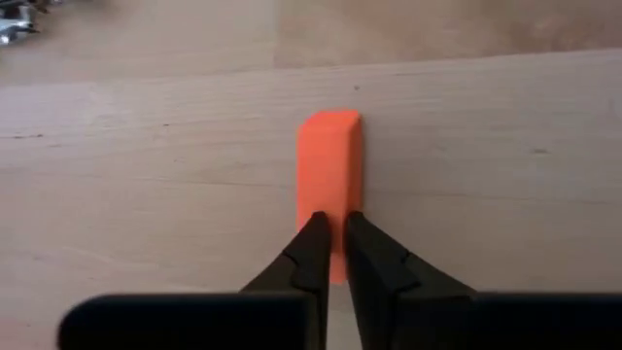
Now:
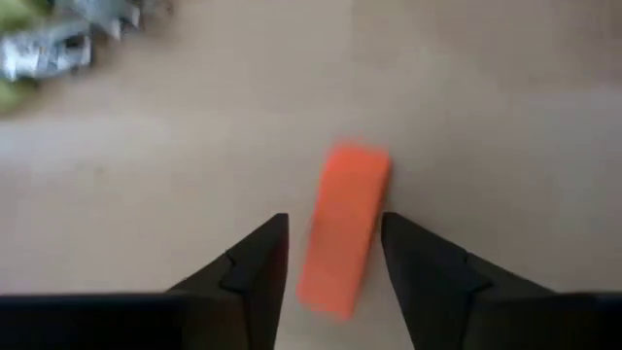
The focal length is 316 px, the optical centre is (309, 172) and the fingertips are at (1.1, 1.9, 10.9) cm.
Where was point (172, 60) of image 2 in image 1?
[114, 31]
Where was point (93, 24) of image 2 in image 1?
out of view
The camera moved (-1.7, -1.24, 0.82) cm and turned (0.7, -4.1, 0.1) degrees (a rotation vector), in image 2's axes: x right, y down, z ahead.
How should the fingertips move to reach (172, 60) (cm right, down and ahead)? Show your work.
In image 1: (114, 31)
Lens distortion: small
Without the rotation = (114, 31) rotated by (-0.7, 4.1, -0.1) degrees = (145, 41)
Shift in x = 145 - 172 = -27 px
Pixels from centre = 145 - 309 = -164 px
Depth = (focal length * move right - pixels from centre * move ahead) / shift = (316 * (-1.7) - (-164) * 0.82) / (-27) = (-537.2 - (-134.48)) / (-27) = -402.72 / (-27) = 14.9 cm
Right of the camera = (x - centre x) * depth / focal length = (172 - 309) * 14.9 / 316 = -6.5 cm
Down from the camera = (y - centre y) * depth / focal length = (60 - 172) * 14.9 / 316 = -5.3 cm
From the fingertips = (right, down, depth) - fingertips = (-6.5, -5.3, 14.9) - (1.1, 1.9, 10.9) = (-7.6, -7.2, 4.0) cm
Between the fingers? no
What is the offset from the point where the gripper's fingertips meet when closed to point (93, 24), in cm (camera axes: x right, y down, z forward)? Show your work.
In image 1: out of view, so can't triangulate
Depth by eye: about 15.5 cm
Right of the camera = (x - centre x) * depth / focal length = (93 - 309) * 15.5 / 316 = -10.6 cm
Down from the camera = (y - centre y) * depth / focal length = (24 - 172) * 15.5 / 316 = -7.3 cm
From the fingertips = (right, down, depth) - fingertips = (-10.6, -7.3, 15.5) - (1.1, 1.9, 10.9) = (-11.7, -9.2, 4.6) cm
Between the fingers? no
